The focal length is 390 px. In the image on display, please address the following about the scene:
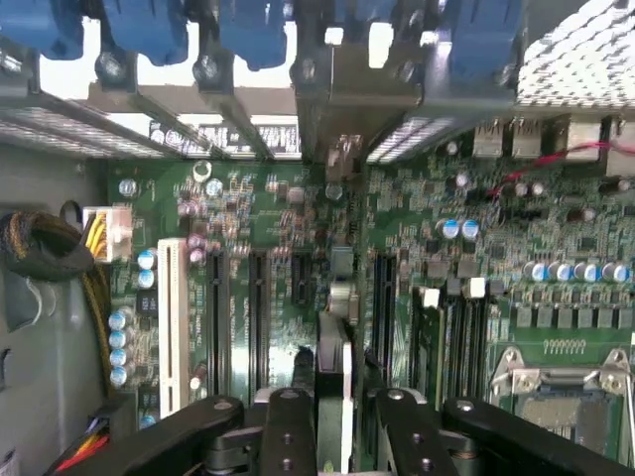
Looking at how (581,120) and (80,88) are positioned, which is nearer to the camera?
(80,88)

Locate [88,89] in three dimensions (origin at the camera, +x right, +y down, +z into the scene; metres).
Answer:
(-0.052, -0.035, 0.089)

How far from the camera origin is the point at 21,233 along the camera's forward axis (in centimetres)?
12.9

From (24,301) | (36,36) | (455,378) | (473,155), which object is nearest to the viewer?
(36,36)

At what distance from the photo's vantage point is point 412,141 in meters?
0.130

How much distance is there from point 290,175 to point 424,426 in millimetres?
132

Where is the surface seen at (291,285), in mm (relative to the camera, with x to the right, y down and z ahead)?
(-13, 21, 194)

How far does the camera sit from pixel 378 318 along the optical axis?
7.62 inches

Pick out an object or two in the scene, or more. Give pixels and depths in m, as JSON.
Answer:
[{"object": "bumpy green motherboard", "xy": [417, 259], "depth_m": 0.194}, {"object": "thin dark flat gpu card", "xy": [336, 382], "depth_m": 0.124}]

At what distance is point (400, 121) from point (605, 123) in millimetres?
119

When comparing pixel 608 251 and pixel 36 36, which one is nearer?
pixel 36 36

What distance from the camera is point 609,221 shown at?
0.195 metres

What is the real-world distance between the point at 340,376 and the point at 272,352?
0.079 meters

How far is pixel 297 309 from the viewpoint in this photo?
195 mm

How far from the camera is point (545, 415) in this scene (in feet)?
0.656

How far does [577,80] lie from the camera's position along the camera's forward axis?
123 millimetres

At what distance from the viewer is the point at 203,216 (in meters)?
0.190
